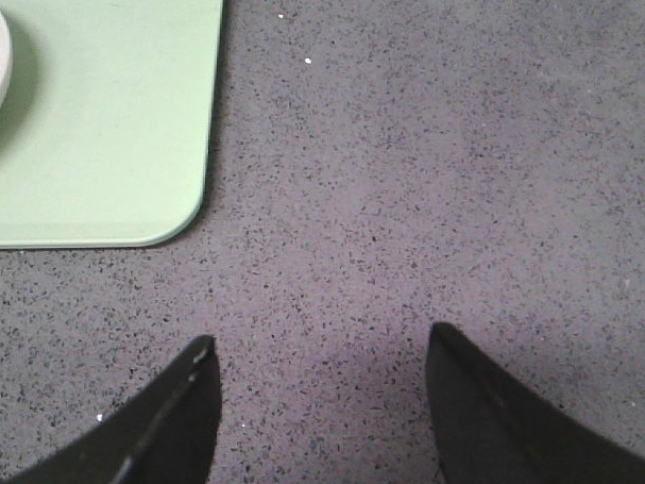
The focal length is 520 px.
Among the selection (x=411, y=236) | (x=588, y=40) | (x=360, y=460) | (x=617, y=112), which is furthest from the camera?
(x=588, y=40)

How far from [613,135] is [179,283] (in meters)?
0.28

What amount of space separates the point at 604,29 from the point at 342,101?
195mm

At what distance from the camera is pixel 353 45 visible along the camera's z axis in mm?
367

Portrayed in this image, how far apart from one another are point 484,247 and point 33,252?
255 millimetres

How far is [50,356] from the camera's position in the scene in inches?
10.73

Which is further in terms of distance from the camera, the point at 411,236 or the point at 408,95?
the point at 408,95

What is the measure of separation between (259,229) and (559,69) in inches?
9.05

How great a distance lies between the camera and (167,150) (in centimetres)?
32.6

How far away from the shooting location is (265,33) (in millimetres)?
374

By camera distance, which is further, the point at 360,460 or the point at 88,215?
the point at 88,215

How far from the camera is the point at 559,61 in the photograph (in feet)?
1.17

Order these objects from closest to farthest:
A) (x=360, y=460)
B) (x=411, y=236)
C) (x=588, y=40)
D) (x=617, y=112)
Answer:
1. (x=360, y=460)
2. (x=411, y=236)
3. (x=617, y=112)
4. (x=588, y=40)

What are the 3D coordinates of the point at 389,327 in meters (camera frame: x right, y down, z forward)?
(0.035, 0.045, 0.277)

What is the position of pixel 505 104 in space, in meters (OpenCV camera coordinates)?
(0.119, -0.089, 0.342)

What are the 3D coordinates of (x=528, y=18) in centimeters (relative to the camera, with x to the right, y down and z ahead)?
(14.8, -16.1, 37.6)

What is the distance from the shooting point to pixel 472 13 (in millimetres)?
379

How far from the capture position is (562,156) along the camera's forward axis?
32.3 centimetres

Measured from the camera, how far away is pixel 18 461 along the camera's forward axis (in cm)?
25.1

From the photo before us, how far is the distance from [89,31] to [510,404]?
393 mm

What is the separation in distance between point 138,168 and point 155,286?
7.9 centimetres

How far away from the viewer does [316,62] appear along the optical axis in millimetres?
361

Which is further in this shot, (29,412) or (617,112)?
(617,112)
